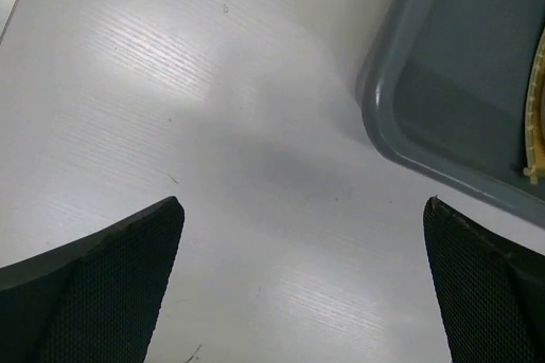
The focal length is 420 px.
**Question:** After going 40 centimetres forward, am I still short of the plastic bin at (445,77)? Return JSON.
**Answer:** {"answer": false}

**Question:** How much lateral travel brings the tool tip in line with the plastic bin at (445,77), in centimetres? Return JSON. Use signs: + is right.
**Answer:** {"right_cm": 14.0}

